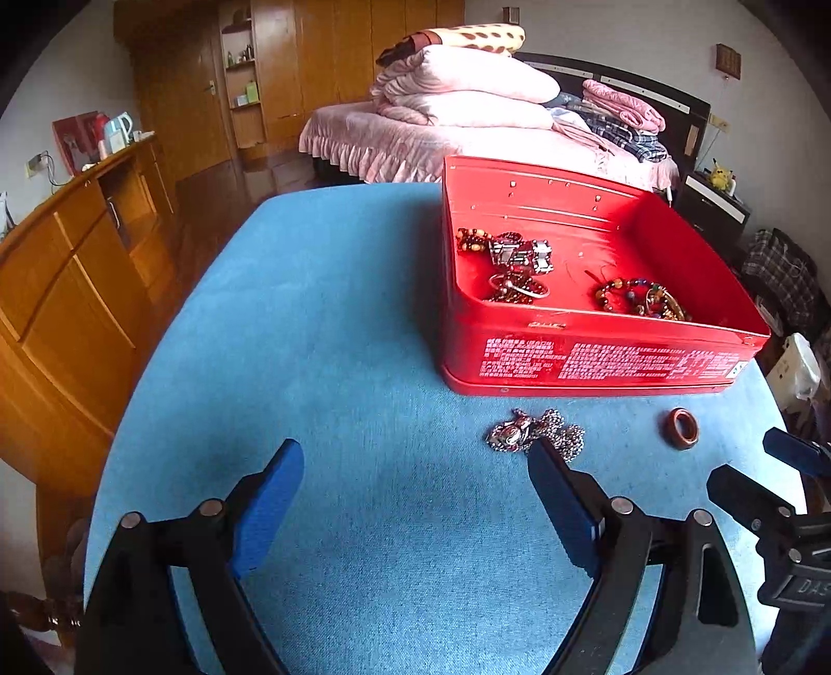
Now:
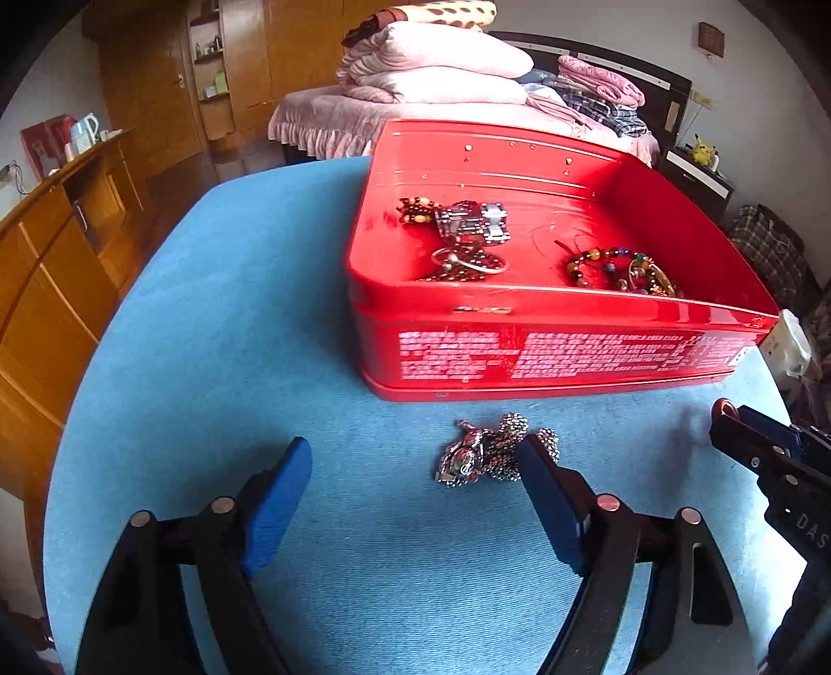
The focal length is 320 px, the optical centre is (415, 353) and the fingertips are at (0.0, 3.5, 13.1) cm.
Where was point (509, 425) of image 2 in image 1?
[549, 418]
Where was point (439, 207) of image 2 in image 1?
[492, 238]
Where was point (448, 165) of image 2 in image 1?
[494, 198]
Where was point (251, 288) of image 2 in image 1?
[329, 298]
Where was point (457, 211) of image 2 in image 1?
[506, 242]
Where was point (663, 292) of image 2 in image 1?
[674, 316]
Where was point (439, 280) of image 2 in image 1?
[500, 301]
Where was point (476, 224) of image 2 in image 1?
[524, 255]
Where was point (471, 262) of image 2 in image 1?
[522, 288]
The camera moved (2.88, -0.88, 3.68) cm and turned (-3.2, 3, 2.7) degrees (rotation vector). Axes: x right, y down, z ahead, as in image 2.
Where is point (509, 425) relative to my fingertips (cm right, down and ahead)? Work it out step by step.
Match in image 1: (549, 418)
Lens distortion: small
Corrected for the turn = (549, 418) rotated by (3.2, -3, -2.7) degrees = (531, 393)
Disparity in y = 393 − 425 = -32 px
Pixels from centre = 393 − 353 = 40 px
Depth = (focal length × move down − pixels from centre × move ahead) ÷ disparity = (320 × (-0.88) − 40 × 3.68) ÷ (-32) = (-281.6 − 147.2) ÷ (-32) = -428.8 ÷ (-32) = 13.4 cm
Right of the camera ≈ 4.2 cm
Down from the camera ≈ 3.2 cm
Offset = (right, down, depth) − fingertips = (4.2, 3.2, 13.4) − (0.0, 3.5, 13.1) = (4.2, -0.3, 0.3) cm
If I closed now, would that point be between the fingertips? maybe
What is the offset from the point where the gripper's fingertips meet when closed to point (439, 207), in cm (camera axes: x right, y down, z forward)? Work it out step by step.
Match in image 1: (492, 238)
Lens distortion: too large to triangulate
Estimated depth ≈ 20.7 cm
Right of the camera ≈ 1.7 cm
Down from the camera ≈ -10.3 cm
Offset = (right, down, depth) − fingertips = (1.7, -10.3, 20.7) − (0.0, 3.5, 13.1) = (1.7, -13.8, 7.6) cm
If I closed now, would that point be between the fingertips? no
